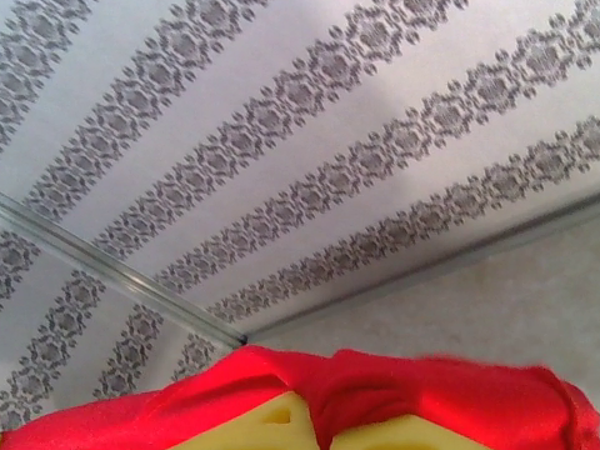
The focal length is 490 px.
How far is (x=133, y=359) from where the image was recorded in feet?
3.122

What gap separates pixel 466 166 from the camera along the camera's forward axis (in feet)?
2.080

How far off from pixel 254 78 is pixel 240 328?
63.5cm

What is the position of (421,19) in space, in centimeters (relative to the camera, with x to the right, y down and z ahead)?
(12.6, -21.2, 50.5)

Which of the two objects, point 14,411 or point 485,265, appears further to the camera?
point 14,411

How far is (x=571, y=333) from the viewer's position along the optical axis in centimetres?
53.0

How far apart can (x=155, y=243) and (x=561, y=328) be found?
26.44 inches

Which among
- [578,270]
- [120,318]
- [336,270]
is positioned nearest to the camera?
[578,270]

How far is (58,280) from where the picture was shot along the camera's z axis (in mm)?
908

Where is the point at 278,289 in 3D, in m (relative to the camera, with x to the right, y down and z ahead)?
(-0.041, 0.123, 0.939)

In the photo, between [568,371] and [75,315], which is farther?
[75,315]

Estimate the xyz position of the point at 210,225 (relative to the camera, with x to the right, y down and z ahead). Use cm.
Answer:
(-15.0, 0.1, 83.4)

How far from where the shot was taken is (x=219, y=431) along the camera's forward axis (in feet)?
0.243

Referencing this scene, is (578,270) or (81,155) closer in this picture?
(578,270)

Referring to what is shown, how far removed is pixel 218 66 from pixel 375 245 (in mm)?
366

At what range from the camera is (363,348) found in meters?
0.773

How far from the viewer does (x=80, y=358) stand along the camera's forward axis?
0.887 meters

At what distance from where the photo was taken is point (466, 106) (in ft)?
1.866

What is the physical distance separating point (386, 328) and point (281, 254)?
22.2 cm

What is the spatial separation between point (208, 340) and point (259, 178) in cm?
49.4

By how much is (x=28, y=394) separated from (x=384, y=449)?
2.966 ft

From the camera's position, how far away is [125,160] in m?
0.753

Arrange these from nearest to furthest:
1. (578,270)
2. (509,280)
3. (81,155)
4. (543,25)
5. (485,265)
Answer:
(543,25)
(578,270)
(509,280)
(485,265)
(81,155)
